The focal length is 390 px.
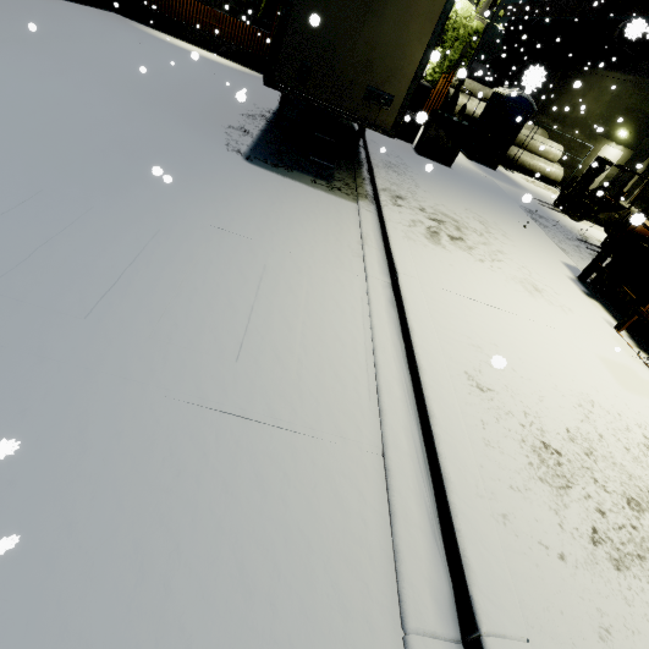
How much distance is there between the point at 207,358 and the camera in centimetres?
362

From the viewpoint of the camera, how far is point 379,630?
253cm

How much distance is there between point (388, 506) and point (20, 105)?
7.89 meters

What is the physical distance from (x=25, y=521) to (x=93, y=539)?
39 cm

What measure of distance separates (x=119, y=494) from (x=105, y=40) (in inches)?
534

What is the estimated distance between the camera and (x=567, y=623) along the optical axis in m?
2.73

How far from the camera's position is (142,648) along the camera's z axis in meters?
2.03

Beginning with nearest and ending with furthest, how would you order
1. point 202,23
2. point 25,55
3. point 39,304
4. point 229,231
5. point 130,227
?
point 39,304
point 130,227
point 229,231
point 25,55
point 202,23

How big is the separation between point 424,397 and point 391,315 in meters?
1.53

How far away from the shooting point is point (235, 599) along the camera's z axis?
7.70 feet

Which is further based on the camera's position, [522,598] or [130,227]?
[130,227]

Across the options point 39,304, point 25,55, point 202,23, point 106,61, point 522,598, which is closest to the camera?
point 522,598

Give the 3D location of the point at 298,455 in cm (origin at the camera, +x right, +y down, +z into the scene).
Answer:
(-21, 108, 324)

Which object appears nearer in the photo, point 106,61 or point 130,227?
point 130,227

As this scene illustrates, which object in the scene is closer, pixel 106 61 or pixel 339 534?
pixel 339 534

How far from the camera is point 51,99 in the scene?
21.9ft

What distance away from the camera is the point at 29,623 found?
6.37 ft

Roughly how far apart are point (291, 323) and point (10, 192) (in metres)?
3.57

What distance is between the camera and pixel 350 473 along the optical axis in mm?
3299

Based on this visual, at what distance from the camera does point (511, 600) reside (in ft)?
8.79

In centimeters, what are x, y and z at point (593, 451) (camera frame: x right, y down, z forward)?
(287, 136, 431)

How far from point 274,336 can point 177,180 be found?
11.7 feet

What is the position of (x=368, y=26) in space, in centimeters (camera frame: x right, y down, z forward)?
(74, -501, 648)
